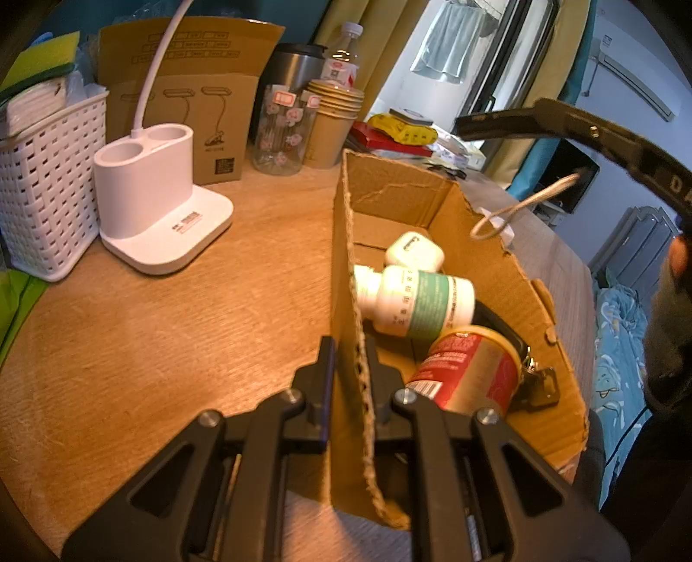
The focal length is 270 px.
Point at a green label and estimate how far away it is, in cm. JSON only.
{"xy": [428, 314], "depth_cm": 13.8}
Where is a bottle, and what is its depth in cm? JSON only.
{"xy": [405, 301], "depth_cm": 13.9}
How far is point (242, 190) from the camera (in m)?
0.249
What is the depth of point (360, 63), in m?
0.348
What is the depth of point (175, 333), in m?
0.128
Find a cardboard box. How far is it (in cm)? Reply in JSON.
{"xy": [200, 96], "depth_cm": 16.7}
